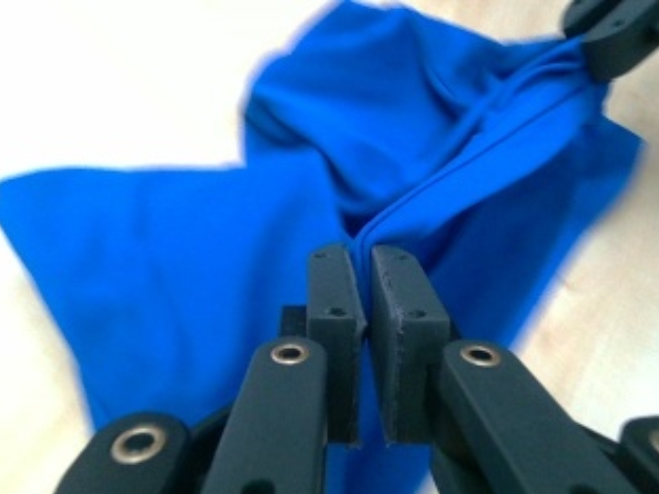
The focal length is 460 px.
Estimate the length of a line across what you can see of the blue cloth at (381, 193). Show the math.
Actual size ≈ 21.5 cm
Opposite edges: (68, 342), (604, 88)
Size in the image = √((604 − 68)² + (342 − 88)²) = 593 px
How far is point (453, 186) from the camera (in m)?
0.15
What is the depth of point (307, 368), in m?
0.07
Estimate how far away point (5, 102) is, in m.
0.27
